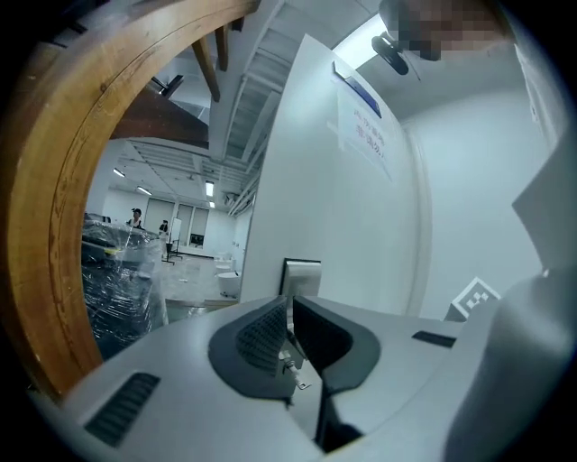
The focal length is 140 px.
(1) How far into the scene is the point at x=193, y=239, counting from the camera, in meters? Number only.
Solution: 3.979
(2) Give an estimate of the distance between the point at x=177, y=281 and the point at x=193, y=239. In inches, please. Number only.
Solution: 66.1
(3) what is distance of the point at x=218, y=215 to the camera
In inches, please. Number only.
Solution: 172.1
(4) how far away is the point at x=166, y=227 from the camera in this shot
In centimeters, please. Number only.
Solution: 352.1
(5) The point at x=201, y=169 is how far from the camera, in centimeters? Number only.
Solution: 251.1
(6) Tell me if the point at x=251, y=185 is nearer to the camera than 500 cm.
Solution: Yep.
